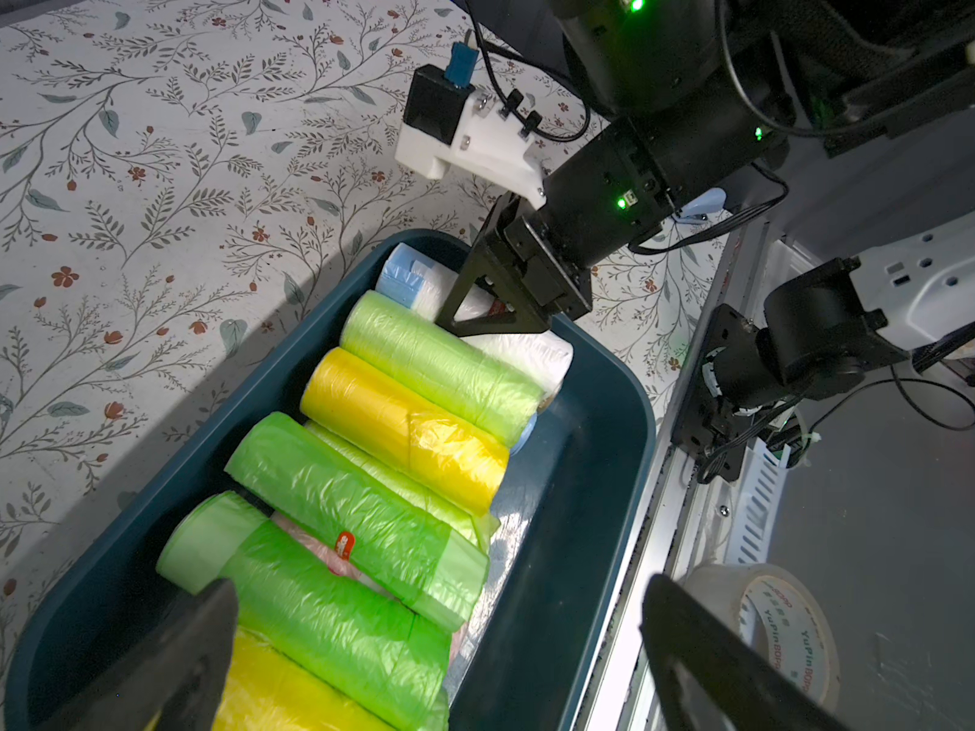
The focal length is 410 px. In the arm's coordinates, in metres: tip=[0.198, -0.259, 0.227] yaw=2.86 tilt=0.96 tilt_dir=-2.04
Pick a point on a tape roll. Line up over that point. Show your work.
Tape roll: at (782, 625)
Going straight down, the gripper lands at: (370, 590)
Offset right in the picture ≈ 0.339 m
Offset up in the picture ≈ -0.027 m
Picture right, in the arm's axes = (cos(yaw), sin(yaw)) = (cos(2.86), sin(2.86)) = (-0.961, 0.278)
Picture up, in the arm's axes = (-sin(yaw), cos(yaw)) = (-0.278, -0.961)
Move = offset right * picture right + offset up * picture up = 0.339 * (-0.961, 0.278) + (-0.027) * (-0.278, -0.961) = (-0.318, 0.120) m
New position = tip + move = (0.198, -0.259) + (-0.318, 0.120) = (-0.120, -0.139) m
Length of the move = sqrt((-0.318)^2 + 0.120^2) = 0.340 m
Lined up already (within 0.02 m)? 0.340 >= 0.02, so no
